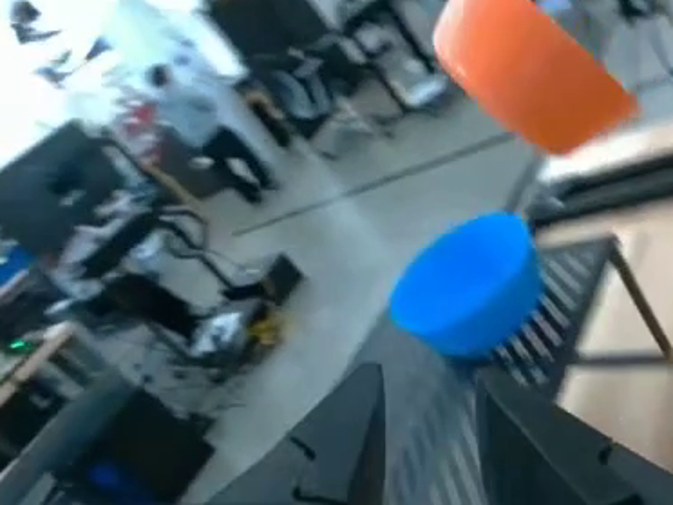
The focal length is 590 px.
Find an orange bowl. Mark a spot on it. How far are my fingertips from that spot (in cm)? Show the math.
Where the fingertips would meet: at (436, 391), depth ≈ 11.0 cm
Orange bowl: at (530, 75), depth ≈ 25.8 cm
Ahead = object depth − fingertip depth = 25.8 − 11.0 = 14.8 cm
Right of the fingertips ≈ 5.6 cm
Down from the fingertips ≈ -11.3 cm
Straight-line distance = √(ahead² + right² + down²) = √(14.8² + 5.6² + (-11.3)²) = 19.4 cm
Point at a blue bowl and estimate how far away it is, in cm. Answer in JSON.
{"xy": [442, 295], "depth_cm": 46.8}
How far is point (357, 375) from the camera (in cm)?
10.0
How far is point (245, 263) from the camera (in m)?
4.18
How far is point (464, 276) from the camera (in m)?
0.47
